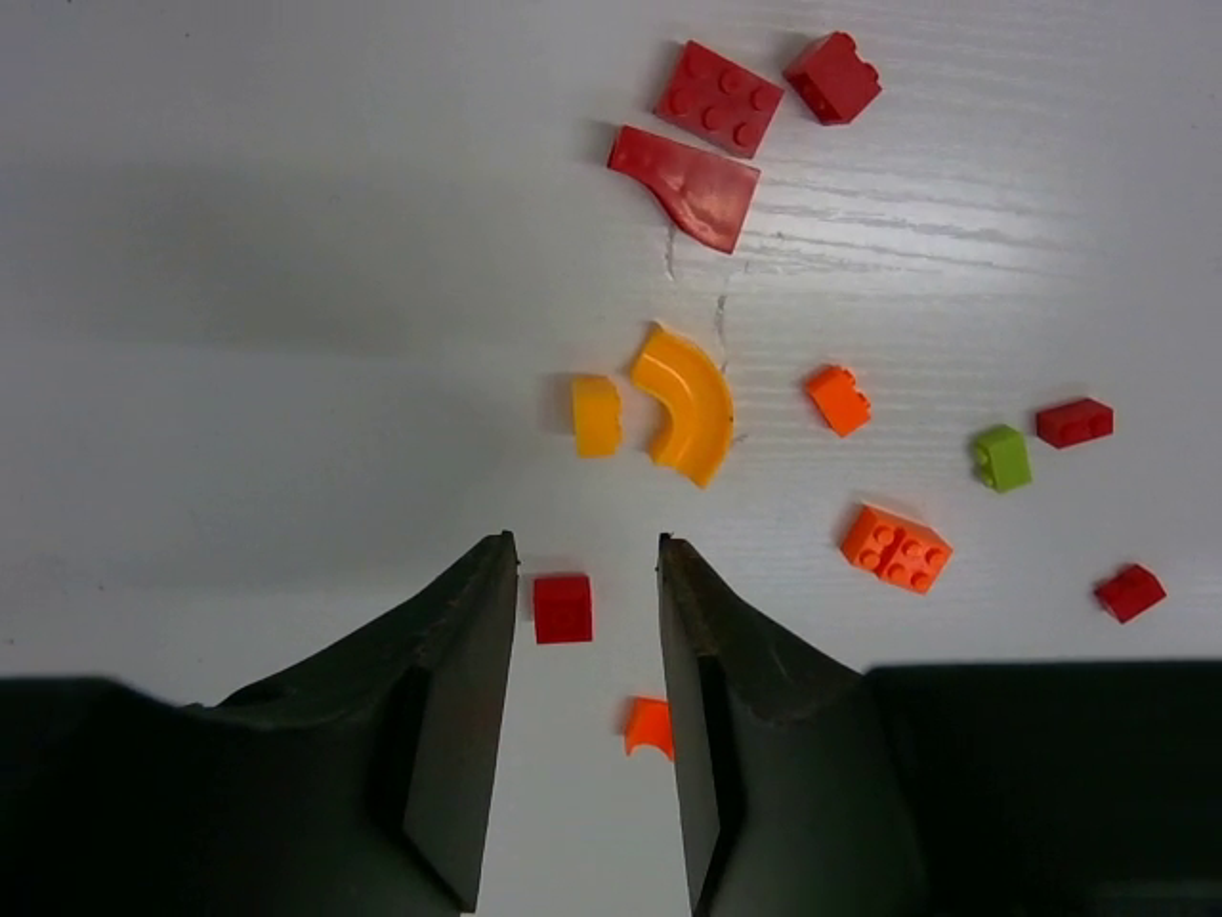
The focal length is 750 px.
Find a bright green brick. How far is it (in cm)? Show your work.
Position in the image: (999, 447)
Edge pixels: (996, 429), (1007, 489)
Apparent size = √((1007 - 996)² + (489 - 429)²) = 61 px
Real size ≈ 1.7 cm
Depth = focal length · real size / apparent size = 750 · 1.7 / 61 = 20.9 cm
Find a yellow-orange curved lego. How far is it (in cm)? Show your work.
Position in the image: (673, 371)
Edge pixels: (653, 457), (708, 356)
Apparent size = √((708 - 653)² + (457 - 356)²) = 115 px
Real size ≈ 3.1 cm
Depth = focal length · real size / apparent size = 750 · 3.1 / 115 = 20.2 cm
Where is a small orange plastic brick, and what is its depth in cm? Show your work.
Position in the image: (833, 390)
Edge pixels: (821, 370), (858, 426)
Apparent size = √((858 - 821)² + (426 - 370)²) = 67 px
Real size ≈ 1.8 cm
Depth = focal length · real size / apparent size = 750 · 1.8 / 67 = 20.1 cm
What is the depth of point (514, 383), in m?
0.19
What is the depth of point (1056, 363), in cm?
20.2
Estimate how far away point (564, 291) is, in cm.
18.4
